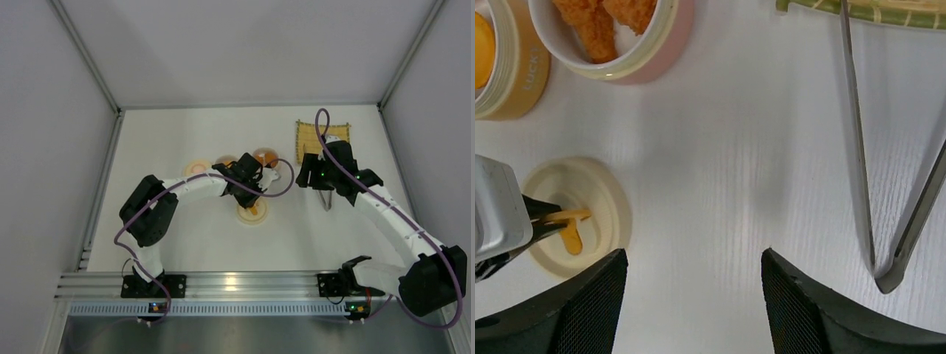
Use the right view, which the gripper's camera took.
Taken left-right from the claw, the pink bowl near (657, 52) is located 1 in left.
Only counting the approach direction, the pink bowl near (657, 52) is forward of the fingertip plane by 6 in.
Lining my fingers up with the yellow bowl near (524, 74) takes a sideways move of 6 in left.
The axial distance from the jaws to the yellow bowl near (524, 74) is 7 in.
